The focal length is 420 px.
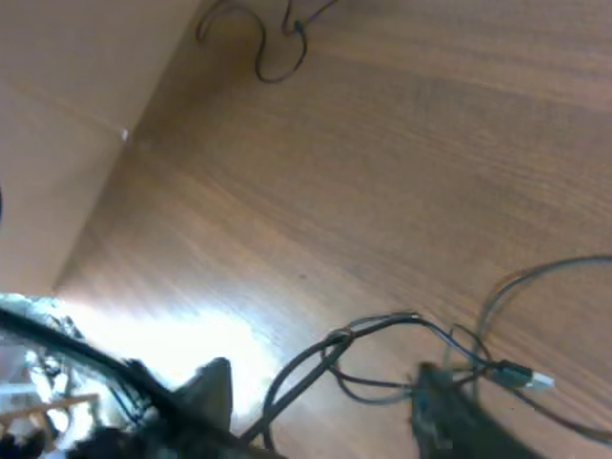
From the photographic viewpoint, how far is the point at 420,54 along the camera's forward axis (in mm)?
541

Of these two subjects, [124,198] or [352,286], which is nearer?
[352,286]

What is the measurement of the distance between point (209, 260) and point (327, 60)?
14.32 inches

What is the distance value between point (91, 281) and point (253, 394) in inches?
19.22

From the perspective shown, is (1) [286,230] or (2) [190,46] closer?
(1) [286,230]

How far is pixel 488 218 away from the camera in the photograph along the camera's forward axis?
43.6cm

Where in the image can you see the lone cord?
(260, 64)

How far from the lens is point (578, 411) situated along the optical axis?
0.349 metres

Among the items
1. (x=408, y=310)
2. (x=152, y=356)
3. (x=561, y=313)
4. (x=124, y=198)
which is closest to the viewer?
(x=561, y=313)

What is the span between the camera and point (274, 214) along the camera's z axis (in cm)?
61.5

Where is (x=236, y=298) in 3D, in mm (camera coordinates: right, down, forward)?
(-101, 102, 616)

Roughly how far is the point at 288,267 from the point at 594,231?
1.185 feet

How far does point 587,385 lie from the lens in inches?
13.79

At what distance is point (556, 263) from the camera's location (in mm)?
388

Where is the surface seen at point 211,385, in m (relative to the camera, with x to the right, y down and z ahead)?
(-0.018, 0.029, 0.078)

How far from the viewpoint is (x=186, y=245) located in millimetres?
713

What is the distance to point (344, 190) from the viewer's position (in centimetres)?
55.4

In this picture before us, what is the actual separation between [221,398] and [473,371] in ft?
1.271
